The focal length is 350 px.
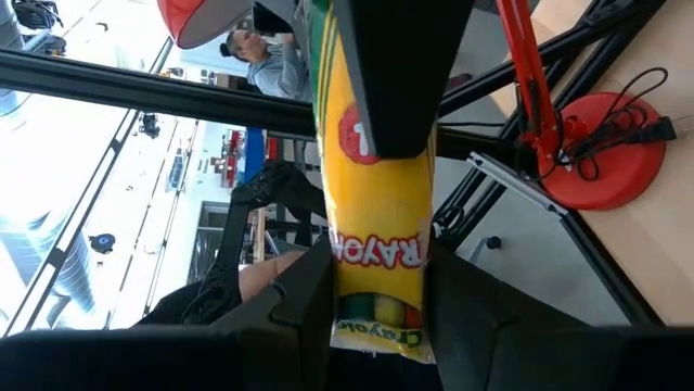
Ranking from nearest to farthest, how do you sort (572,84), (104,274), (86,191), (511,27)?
(511,27)
(572,84)
(86,191)
(104,274)

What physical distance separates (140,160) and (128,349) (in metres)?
4.335

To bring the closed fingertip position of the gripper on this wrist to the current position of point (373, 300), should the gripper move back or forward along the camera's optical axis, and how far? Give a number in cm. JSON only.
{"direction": "back", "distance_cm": 2.2}

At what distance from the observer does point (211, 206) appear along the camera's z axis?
12.883 feet

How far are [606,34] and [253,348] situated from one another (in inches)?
20.94

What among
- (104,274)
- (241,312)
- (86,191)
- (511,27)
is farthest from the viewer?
(104,274)

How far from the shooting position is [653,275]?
0.378m

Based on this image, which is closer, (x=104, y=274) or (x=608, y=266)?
(x=608, y=266)

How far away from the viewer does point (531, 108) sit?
40.6 centimetres

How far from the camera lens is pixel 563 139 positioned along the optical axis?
1.439 ft

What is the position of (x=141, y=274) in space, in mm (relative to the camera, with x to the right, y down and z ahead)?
(-2056, 799, 3545)

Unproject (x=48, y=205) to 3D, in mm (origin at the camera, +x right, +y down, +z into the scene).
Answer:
(-2294, 83, 2703)

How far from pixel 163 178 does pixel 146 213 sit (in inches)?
16.33

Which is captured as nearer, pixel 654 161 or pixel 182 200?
pixel 654 161

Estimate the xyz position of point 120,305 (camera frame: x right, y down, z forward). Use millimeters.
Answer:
(-2186, 1078, 3415)

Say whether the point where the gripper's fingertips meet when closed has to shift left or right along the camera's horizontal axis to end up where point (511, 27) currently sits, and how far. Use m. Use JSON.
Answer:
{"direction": "right", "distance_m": 0.162}

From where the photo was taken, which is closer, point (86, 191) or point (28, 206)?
point (28, 206)

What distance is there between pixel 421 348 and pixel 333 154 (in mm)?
54

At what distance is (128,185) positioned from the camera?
144.69 inches

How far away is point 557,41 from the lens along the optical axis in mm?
421

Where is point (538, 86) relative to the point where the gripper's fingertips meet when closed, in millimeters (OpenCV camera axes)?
(208, -141, 286)

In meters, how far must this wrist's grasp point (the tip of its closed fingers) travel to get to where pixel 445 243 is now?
0.646

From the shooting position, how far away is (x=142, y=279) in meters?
3.537

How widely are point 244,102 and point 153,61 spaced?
167.85 inches

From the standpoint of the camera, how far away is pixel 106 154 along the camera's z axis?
3201mm

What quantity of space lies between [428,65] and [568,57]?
1.767 feet

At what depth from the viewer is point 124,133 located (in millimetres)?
3344
